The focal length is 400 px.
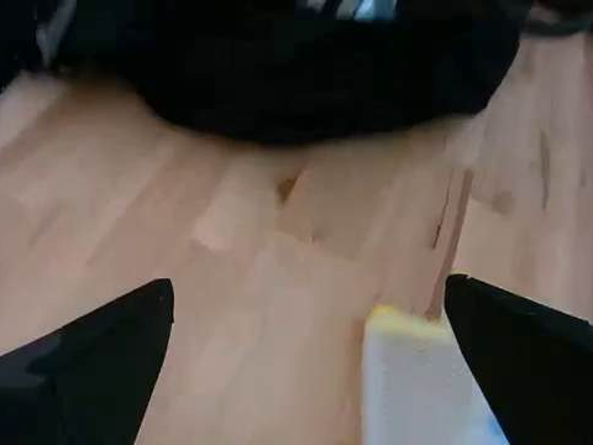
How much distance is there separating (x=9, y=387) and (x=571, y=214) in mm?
420

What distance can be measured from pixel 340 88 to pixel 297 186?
9.2 centimetres

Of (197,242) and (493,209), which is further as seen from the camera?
(493,209)

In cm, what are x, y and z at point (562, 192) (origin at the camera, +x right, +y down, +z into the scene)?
(24.1, -2.7, 37.2)

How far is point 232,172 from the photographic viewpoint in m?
0.282

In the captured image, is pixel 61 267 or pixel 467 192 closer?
pixel 61 267

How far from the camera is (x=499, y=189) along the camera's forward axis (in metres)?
0.350

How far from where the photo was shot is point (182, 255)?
0.805 ft

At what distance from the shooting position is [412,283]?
28.4cm

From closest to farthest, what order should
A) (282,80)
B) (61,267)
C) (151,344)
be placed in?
1. (151,344)
2. (61,267)
3. (282,80)

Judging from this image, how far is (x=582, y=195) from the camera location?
377mm

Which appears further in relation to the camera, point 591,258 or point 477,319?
point 591,258

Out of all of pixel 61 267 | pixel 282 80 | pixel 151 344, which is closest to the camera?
pixel 151 344

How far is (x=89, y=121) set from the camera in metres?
0.267

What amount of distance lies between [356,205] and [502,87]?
0.237 meters

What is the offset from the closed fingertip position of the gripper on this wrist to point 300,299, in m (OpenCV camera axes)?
(-0.002, 0.029, 0.146)

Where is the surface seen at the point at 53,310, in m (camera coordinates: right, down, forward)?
(-0.133, 0.048, 0.211)

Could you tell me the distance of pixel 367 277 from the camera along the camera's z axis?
276 mm

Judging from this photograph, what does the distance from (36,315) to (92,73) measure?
0.177 metres

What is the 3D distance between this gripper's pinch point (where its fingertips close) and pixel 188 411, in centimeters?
14.2

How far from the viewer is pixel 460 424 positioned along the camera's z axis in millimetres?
249

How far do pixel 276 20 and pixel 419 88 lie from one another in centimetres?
13.2

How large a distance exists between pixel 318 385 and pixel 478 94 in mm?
288

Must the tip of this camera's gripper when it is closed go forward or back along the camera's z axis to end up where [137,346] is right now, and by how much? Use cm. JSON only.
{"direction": "back", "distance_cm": 2.7}

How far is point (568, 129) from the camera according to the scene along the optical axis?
0.416 meters

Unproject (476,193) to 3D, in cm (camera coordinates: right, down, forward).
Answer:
(14.9, -2.4, 34.0)

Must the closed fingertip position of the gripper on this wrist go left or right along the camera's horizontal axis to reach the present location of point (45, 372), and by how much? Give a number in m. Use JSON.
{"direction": "left", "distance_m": 0.042}
